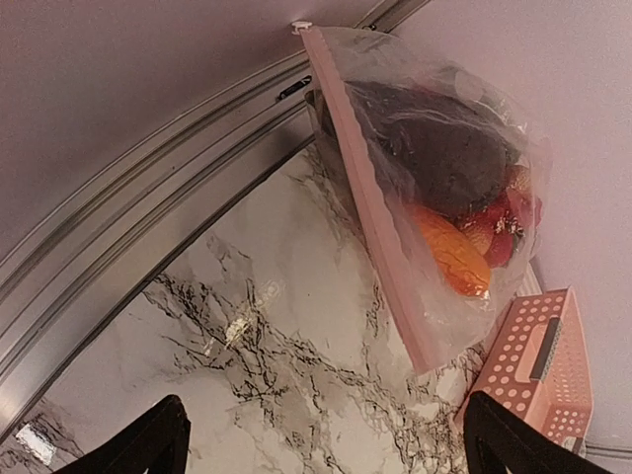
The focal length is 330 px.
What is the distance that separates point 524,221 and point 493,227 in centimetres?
3.3

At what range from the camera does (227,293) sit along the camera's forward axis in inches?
7.78

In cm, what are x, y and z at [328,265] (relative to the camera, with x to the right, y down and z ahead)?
(0.4, 1.5, 23.9)

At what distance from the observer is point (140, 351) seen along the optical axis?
16.4 centimetres

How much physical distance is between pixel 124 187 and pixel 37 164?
0.070m

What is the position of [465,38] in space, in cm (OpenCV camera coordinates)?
(16.5, -23.7, 31.0)

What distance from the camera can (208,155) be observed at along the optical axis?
0.689ft

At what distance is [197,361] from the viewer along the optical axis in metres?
0.181

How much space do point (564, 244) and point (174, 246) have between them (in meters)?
0.488

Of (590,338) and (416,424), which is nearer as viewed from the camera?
(416,424)

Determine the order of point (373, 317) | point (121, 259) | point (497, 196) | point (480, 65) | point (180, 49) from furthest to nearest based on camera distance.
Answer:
1. point (480, 65)
2. point (373, 317)
3. point (497, 196)
4. point (121, 259)
5. point (180, 49)

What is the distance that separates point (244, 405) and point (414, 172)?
0.605 ft

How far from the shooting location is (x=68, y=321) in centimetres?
14.5

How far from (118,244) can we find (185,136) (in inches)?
3.64

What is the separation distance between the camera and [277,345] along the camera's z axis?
0.688 feet

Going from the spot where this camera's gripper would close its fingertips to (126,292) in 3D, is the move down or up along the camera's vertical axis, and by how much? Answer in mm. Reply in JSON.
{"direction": "up", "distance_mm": 25}

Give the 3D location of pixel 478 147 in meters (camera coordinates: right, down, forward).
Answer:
(0.102, -0.062, 0.195)

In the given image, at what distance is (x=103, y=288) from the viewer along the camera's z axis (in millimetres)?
159

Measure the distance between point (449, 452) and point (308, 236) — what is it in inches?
10.78

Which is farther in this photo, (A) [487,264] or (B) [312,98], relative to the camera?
(B) [312,98]

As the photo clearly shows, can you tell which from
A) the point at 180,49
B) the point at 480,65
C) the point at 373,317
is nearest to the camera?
the point at 180,49

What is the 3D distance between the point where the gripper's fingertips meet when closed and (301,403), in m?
0.133

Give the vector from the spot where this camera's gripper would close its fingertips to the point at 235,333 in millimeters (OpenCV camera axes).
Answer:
(-54, 2, 103)

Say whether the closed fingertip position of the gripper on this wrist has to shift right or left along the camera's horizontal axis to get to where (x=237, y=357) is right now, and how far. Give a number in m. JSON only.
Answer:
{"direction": "left", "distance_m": 0.053}

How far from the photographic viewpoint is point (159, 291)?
0.175 meters

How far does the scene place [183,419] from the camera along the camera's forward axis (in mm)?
92

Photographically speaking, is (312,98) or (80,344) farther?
(312,98)
